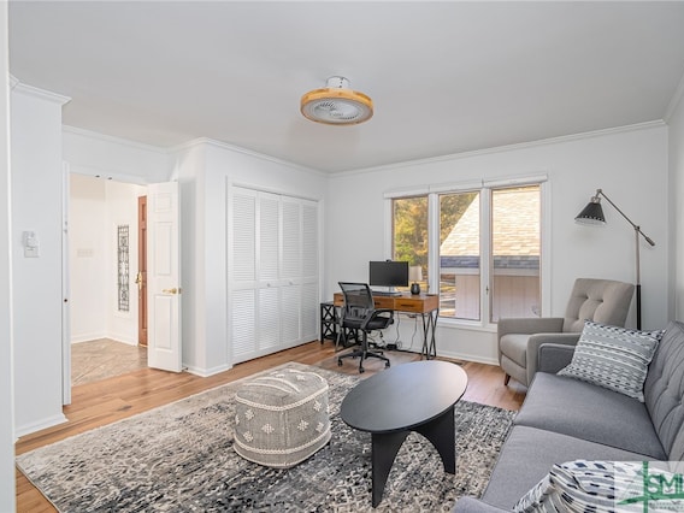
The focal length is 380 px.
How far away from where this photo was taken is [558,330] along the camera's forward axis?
356 centimetres

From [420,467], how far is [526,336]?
185 cm

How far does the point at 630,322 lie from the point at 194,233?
441cm

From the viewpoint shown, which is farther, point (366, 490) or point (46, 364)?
point (46, 364)

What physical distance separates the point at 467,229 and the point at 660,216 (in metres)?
1.82

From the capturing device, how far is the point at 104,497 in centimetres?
205

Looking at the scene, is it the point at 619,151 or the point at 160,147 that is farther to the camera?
the point at 160,147

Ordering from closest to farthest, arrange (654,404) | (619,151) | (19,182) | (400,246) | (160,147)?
(654,404), (19,182), (619,151), (160,147), (400,246)

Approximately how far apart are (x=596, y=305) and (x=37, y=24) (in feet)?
14.3

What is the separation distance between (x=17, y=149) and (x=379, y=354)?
155 inches

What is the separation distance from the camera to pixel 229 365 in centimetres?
423

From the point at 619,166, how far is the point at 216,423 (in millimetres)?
4229

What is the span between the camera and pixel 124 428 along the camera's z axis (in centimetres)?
282

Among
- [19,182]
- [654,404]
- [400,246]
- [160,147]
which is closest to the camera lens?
[654,404]

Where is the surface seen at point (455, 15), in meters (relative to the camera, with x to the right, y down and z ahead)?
(0.58, -1.22, 1.91)

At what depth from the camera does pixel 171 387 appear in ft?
12.1

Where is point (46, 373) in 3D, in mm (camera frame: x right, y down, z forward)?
(-2256, 897, 2983)

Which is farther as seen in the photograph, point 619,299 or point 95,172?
point 95,172

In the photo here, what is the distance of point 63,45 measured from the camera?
2253 millimetres

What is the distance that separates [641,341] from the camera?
2.16 m

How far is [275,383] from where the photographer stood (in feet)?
8.19

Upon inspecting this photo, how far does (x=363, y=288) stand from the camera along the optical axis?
4.55 m

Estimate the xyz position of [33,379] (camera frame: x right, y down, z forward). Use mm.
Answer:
(-2301, 920, 2914)
